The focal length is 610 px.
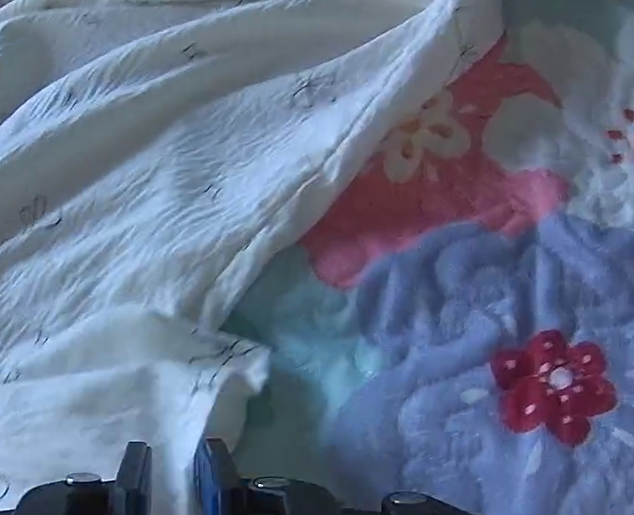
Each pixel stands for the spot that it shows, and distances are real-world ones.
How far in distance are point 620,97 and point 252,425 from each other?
0.24 m

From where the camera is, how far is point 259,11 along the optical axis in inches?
12.35

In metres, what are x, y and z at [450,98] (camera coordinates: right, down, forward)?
(0.067, -0.076, 0.291)

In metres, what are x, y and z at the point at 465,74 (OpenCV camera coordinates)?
(0.077, -0.090, 0.298)

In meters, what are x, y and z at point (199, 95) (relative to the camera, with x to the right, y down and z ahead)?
(-0.057, -0.083, 0.307)

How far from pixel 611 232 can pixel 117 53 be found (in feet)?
0.86

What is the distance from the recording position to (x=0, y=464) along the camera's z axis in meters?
0.17

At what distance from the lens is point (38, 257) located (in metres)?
0.26

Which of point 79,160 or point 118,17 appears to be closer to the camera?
point 79,160

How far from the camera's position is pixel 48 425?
0.559 ft

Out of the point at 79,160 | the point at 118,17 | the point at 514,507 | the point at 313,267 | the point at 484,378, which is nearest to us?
the point at 514,507

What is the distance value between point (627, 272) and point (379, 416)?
0.12 meters

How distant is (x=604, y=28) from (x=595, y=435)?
0.23 meters

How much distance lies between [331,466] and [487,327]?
0.251 feet

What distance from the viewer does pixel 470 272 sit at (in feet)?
0.78

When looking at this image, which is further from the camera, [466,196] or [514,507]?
[466,196]

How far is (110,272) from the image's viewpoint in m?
0.25

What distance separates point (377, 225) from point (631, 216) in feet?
0.37

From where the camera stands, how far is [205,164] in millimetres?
280

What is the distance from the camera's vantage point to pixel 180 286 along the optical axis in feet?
0.77

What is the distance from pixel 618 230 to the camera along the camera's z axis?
0.24 metres

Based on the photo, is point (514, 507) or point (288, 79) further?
point (288, 79)

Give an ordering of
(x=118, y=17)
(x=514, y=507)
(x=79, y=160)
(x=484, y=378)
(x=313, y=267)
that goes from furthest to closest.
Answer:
1. (x=118, y=17)
2. (x=79, y=160)
3. (x=313, y=267)
4. (x=484, y=378)
5. (x=514, y=507)
